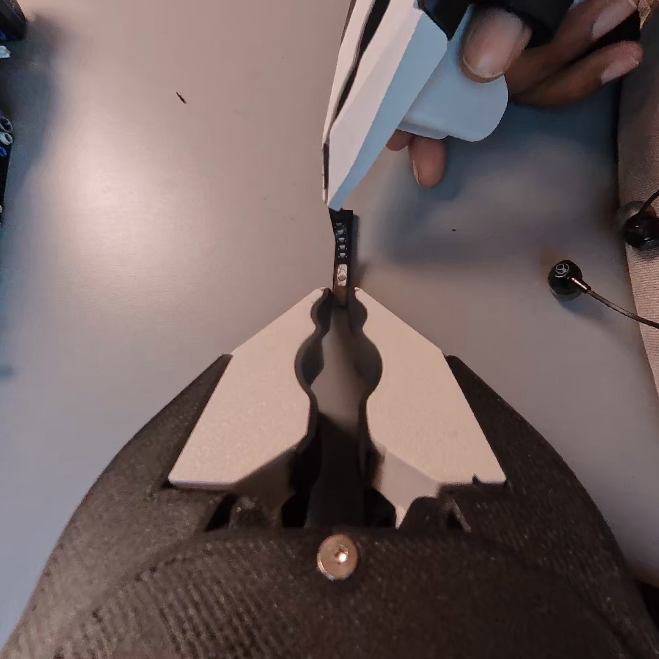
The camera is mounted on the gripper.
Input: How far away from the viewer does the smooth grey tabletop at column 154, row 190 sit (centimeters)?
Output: Close to 17.4 cm.
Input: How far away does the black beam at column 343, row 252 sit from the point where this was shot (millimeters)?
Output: Its depth is about 151 mm.
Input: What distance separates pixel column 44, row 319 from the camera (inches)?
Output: 6.4 in from the camera.
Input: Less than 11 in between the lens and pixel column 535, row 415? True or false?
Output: true
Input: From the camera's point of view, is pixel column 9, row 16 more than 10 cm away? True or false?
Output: true
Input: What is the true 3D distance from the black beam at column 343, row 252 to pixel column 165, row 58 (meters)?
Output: Somewhere around 0.157 m.
